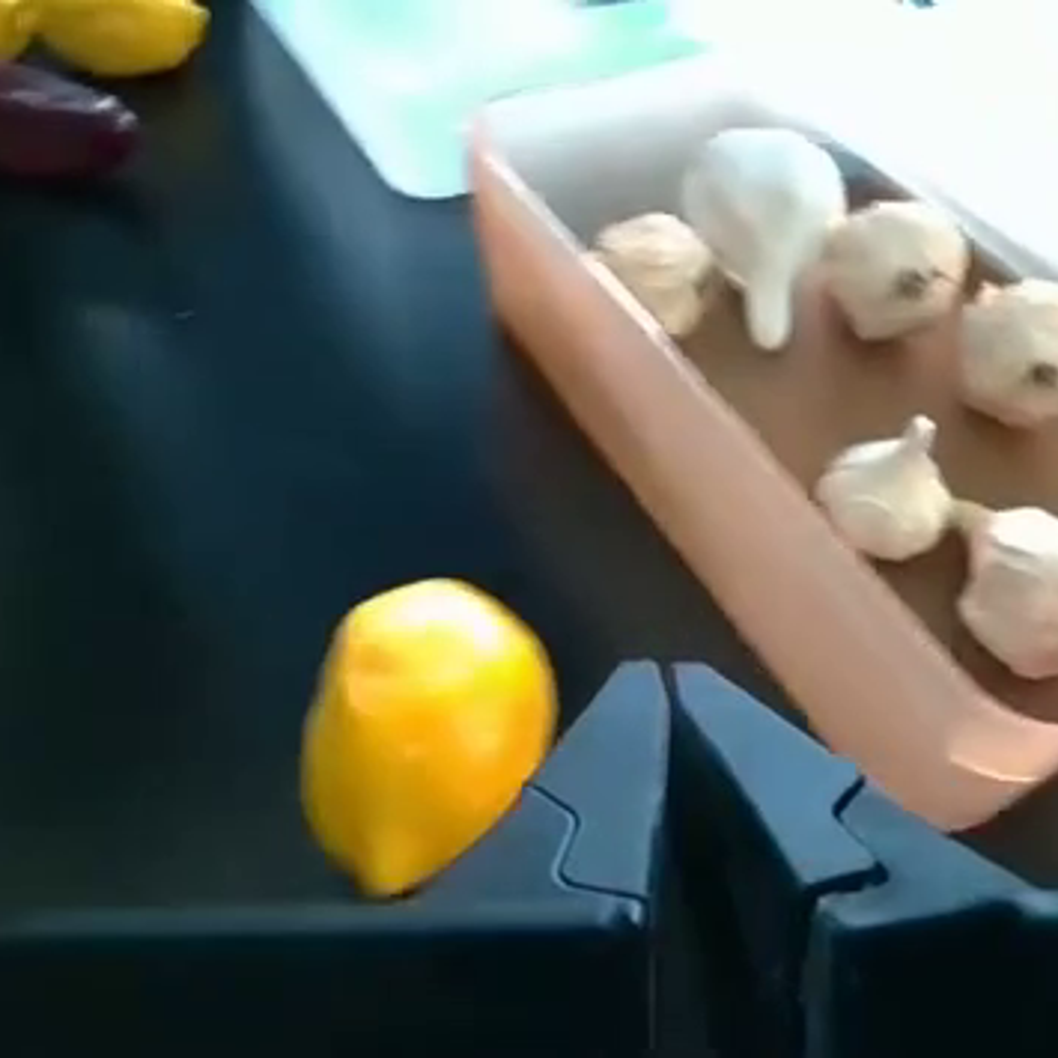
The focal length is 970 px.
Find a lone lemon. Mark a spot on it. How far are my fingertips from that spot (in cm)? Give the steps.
Where the fingertips would meet: at (679, 707), depth ≈ 10.9 cm
Lone lemon: at (421, 731), depth ≈ 18.7 cm
Forward = object depth - fingertip depth = 18.7 - 10.9 = 7.8 cm
Right of the fingertips ≈ -4.2 cm
Down from the fingertips ≈ 1.8 cm
Distance = sqrt(forward^2 + right^2 + down^2) = sqrt(7.8^2 + (-4.2)^2 + 1.8^2) = 9.0 cm
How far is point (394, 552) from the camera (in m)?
0.272
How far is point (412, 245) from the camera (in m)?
0.369
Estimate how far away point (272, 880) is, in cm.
21.1
